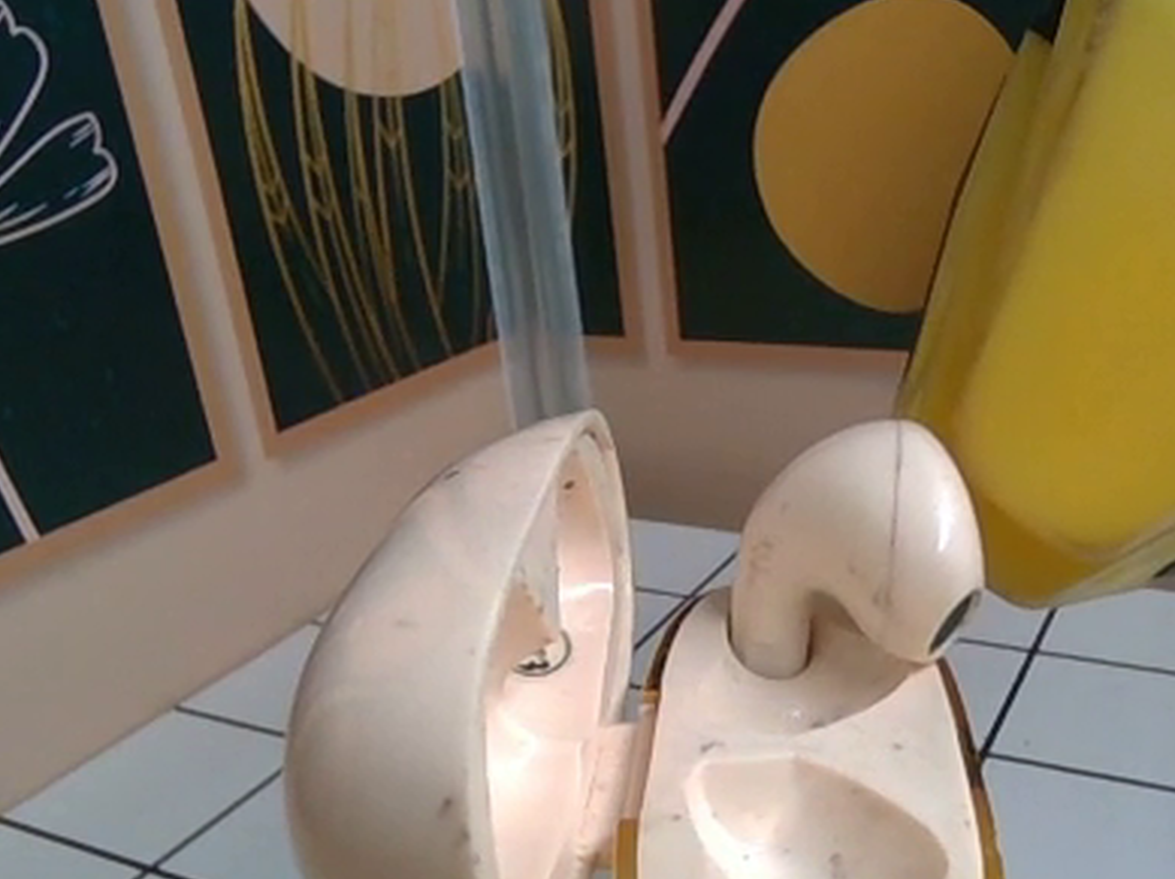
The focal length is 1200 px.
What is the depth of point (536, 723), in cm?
7.9
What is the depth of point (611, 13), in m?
0.739
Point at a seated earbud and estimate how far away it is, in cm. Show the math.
Pixel: (868, 524)
Edge pixels: (737, 560), (978, 533)
Span in the image = sqrt((978 - 737)**2 + (560 - 533)**2) = 243 px
Physical span ~ 1.8 cm
Distance = focal length * physical span / span in the image = 1200 * 1.8 / 243 = 8.9 cm
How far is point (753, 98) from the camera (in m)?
0.728
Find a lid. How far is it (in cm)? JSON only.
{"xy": [457, 747], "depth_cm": 5.7}
